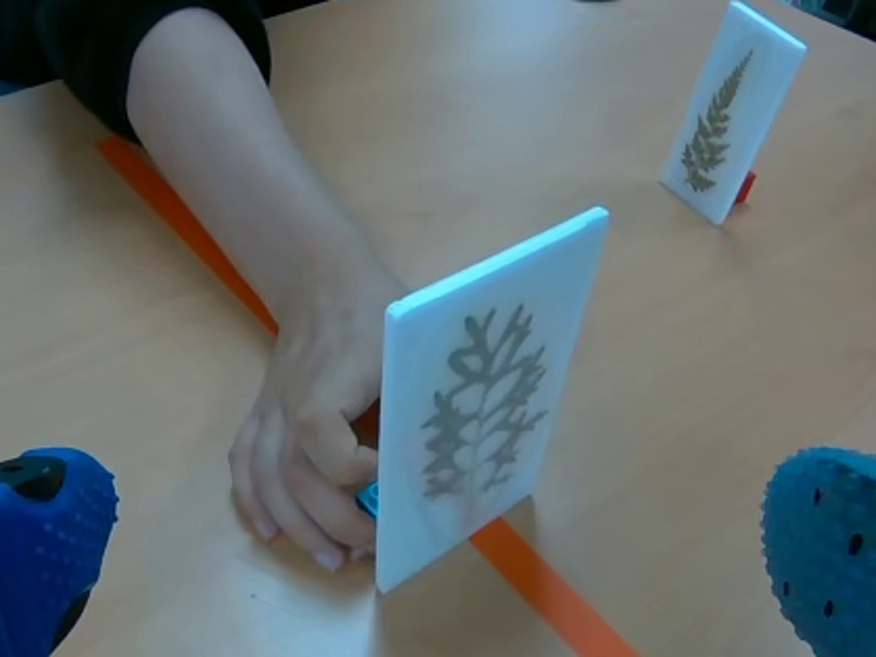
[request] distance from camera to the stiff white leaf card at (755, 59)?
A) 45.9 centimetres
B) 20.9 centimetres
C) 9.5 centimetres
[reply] A)
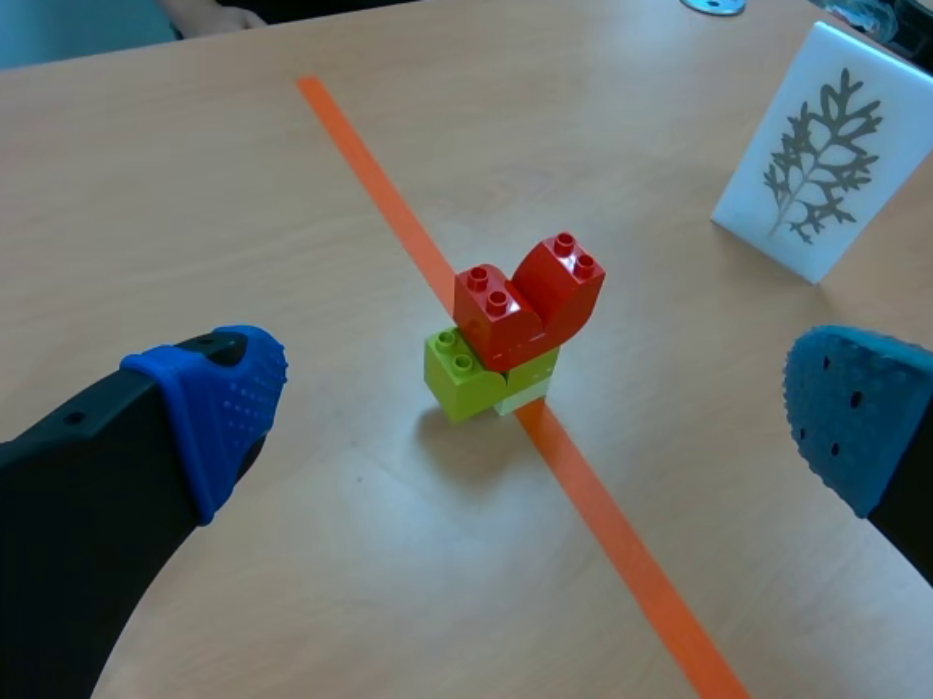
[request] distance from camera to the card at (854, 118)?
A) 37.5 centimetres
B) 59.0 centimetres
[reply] A)
